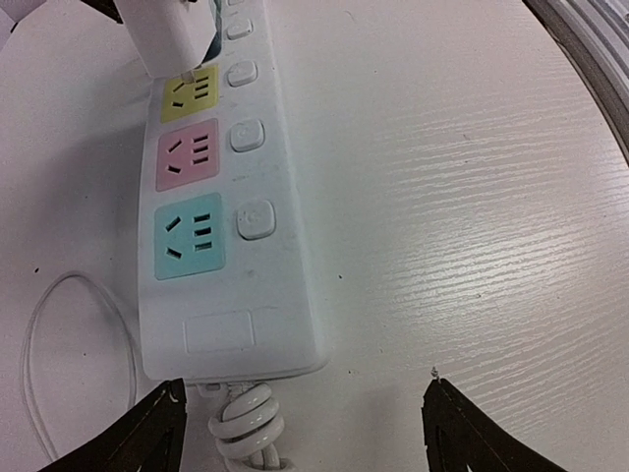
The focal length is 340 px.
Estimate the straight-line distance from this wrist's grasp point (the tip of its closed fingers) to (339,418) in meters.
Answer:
0.050

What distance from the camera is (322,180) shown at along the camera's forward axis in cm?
16.6

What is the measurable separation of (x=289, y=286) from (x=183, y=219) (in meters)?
0.056

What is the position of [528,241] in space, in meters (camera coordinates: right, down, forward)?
(0.108, 0.005, 0.138)

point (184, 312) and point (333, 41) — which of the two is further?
point (333, 41)

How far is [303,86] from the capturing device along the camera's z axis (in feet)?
0.616

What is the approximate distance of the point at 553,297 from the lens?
0.417 ft

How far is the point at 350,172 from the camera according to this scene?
16.5 centimetres

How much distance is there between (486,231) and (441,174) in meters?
0.036

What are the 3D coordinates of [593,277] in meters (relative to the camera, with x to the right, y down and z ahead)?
(0.146, 0.024, 0.125)

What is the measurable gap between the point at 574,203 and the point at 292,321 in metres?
0.156

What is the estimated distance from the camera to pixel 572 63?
0.164m

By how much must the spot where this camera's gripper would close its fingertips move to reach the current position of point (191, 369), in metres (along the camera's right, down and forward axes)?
(-0.044, 0.001, 0.025)

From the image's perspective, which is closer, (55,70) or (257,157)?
(257,157)

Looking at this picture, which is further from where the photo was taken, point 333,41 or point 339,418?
point 333,41

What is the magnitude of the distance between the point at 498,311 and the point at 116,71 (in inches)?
12.65

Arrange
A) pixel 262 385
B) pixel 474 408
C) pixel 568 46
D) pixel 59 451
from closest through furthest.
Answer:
pixel 474 408, pixel 262 385, pixel 59 451, pixel 568 46

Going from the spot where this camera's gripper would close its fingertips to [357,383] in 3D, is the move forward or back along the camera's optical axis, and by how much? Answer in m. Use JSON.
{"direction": "forward", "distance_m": 0.041}

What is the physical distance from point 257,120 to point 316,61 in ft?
0.259

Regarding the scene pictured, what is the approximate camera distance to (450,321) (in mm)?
135

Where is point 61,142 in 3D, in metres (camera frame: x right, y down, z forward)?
(-0.203, -0.073, 0.222)

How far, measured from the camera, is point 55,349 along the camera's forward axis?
0.165 metres

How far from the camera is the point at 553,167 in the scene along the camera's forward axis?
0.478 feet

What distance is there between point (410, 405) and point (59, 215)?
9.78 inches

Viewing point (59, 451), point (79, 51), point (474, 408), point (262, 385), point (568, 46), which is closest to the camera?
point (474, 408)

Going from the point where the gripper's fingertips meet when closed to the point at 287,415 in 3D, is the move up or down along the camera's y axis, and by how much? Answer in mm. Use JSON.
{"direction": "down", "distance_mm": 30}

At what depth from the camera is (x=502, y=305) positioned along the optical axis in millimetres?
132
